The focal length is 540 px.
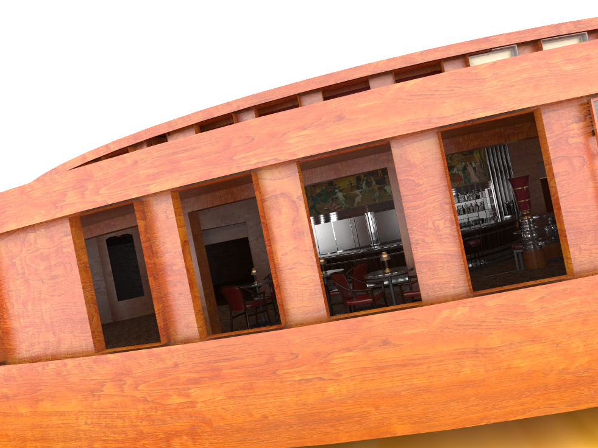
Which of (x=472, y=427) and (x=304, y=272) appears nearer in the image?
(x=304, y=272)

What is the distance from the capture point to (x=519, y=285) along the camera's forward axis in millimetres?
4588

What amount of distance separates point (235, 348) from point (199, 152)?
6.02 feet

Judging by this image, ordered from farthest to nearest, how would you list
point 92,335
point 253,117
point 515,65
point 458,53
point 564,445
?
point 253,117, point 458,53, point 92,335, point 564,445, point 515,65

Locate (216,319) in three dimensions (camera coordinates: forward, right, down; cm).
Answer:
(828, -126, 147)

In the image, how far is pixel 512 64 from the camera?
448 centimetres

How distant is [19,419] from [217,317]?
3046 mm

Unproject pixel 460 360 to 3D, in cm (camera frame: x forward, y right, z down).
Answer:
(454, 136, 115)

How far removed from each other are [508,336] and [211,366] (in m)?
2.64

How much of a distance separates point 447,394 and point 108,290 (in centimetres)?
1225

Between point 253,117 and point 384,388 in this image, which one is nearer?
point 384,388

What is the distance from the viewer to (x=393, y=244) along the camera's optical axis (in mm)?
13697

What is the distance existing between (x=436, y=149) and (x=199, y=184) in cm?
224

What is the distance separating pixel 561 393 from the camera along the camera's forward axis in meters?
4.46

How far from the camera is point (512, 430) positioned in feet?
17.5

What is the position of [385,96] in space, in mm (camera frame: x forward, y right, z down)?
(4598, 734, -1083)

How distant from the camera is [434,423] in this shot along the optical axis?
15.0 feet

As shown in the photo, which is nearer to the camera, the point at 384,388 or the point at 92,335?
the point at 384,388

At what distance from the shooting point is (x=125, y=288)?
25.1 meters

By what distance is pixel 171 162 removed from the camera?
5.05 metres

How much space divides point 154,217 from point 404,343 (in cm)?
270

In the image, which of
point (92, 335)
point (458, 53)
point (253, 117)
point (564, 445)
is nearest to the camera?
point (564, 445)

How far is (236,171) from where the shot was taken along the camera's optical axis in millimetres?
4885
